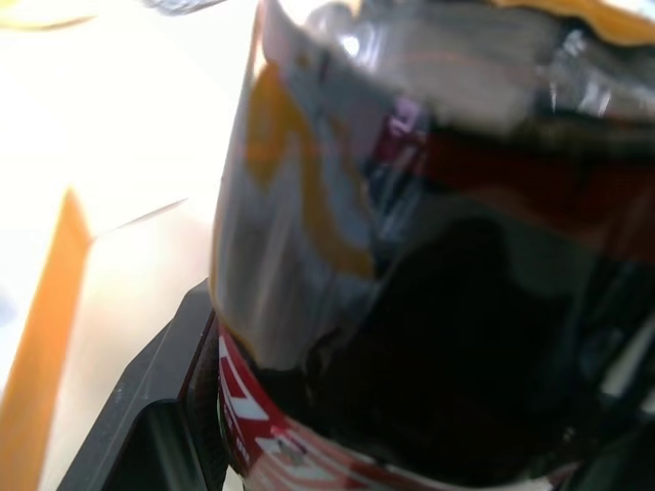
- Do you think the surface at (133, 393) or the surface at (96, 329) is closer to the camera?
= surface at (133, 393)
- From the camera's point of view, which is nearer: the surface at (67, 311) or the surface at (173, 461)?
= surface at (173, 461)
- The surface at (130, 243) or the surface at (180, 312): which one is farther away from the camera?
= surface at (130, 243)
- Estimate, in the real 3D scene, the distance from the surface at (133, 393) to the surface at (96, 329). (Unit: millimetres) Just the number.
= 125
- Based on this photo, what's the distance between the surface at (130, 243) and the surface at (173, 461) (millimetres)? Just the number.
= 153
